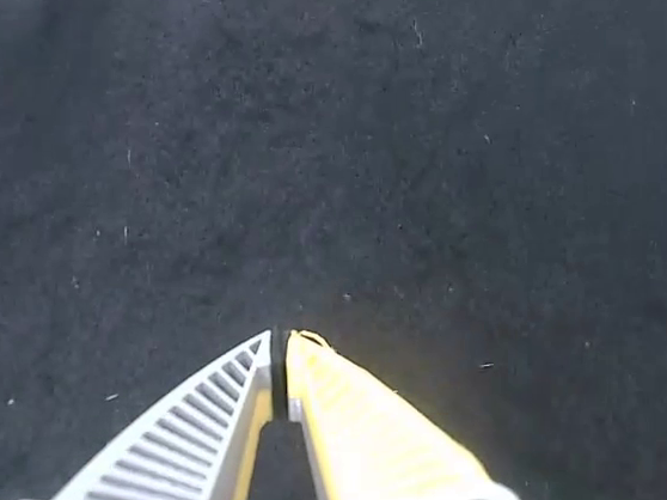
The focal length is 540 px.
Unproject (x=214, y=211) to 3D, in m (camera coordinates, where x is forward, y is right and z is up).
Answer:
(0.176, -0.039, 0.013)

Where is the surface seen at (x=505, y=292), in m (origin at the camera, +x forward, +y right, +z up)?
(0.189, 0.059, -0.015)

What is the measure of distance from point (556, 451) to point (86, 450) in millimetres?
140

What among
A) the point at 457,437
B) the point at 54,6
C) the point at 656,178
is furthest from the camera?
the point at 656,178

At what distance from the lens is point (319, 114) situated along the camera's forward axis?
19.7cm

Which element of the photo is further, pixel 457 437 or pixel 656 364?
pixel 656 364

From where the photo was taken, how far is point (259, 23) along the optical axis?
20.6 cm

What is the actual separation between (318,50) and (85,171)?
0.10 m

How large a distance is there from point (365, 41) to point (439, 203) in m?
0.07

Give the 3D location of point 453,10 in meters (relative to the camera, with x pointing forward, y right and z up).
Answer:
(0.228, 0.049, 0.099)

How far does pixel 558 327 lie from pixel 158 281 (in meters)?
0.13

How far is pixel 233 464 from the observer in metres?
0.09

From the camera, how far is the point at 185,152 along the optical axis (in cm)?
18.2

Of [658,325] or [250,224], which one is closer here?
[250,224]

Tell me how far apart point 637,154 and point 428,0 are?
4.10 inches

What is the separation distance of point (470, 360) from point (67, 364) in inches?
4.83

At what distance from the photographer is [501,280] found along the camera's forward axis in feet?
0.62

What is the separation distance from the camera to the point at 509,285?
7.49 inches

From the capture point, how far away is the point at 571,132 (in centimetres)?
21.9

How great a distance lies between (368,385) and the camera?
10.7cm

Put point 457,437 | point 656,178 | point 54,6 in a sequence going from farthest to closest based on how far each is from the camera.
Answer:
point 656,178, point 54,6, point 457,437

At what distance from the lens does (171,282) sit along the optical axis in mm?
165

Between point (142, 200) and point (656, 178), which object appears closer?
point (142, 200)
